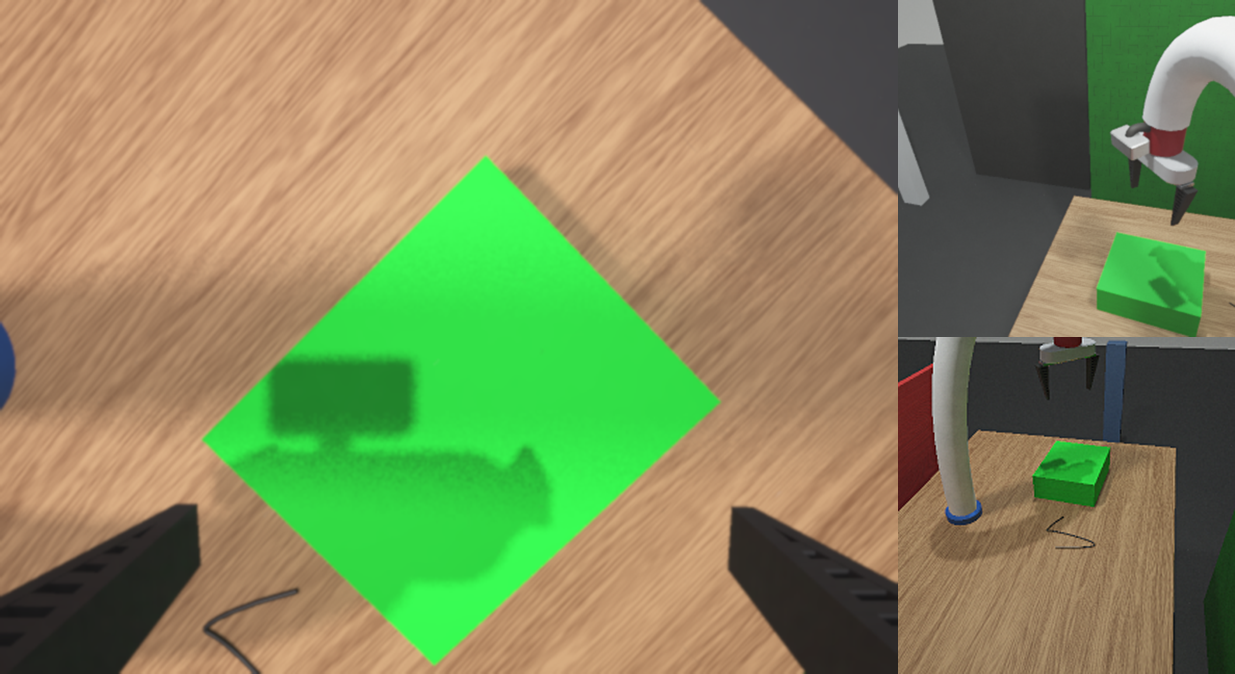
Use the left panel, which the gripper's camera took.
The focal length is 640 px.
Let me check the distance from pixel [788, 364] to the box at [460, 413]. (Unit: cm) My estimate is 20.7 cm.
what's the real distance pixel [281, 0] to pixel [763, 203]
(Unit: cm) My estimate is 29.8 cm.
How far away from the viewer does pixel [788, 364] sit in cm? 37.9 cm.
